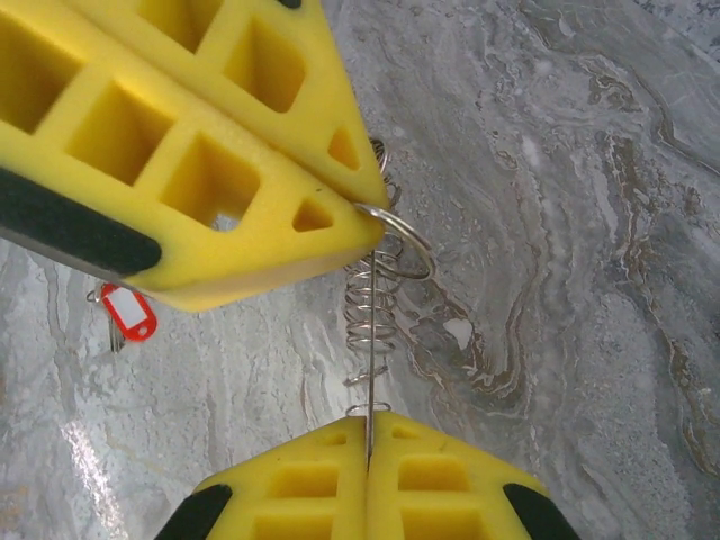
### Would a 30 centimeters advance of the TCP along its approach vector fall short of the red-tagged key? (yes/no)
No.

### What side-to-side motion aligns the claw with the red-tagged key, in centimeters? No need to be exact. Use signs: + is right.
-15

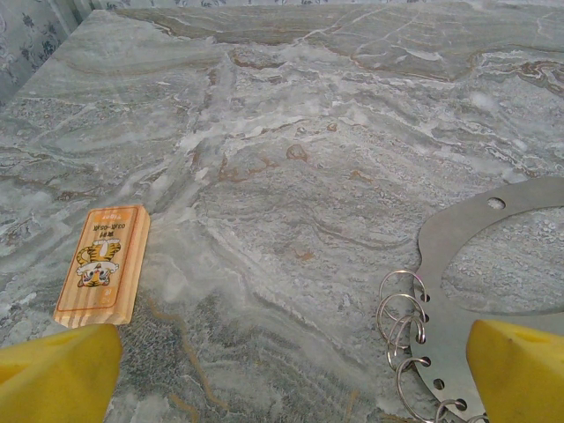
### Would a 20 centimeters advance of the TCP along its approach vector fall short of the metal plate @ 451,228? (yes/no)
No.

### What side-to-side motion aligns the claw with the metal plate, in centimeters? No need to be exact. Use signs: + is right.
8

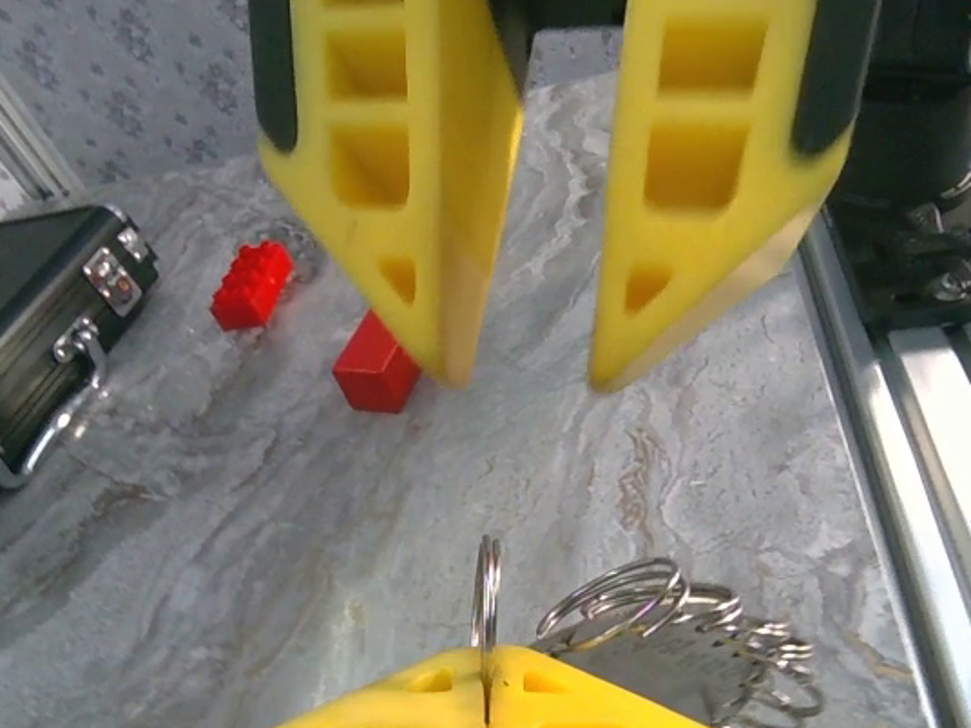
### Would a 90 centimeters advance of the TCP along its approach vector fall short of the studded red block @ 256,277? (yes/no)
No.

### What side-to-side motion aligns the claw with the studded red block @ 256,277, in centimeters? No need to be exact. Count right as positive.
-14

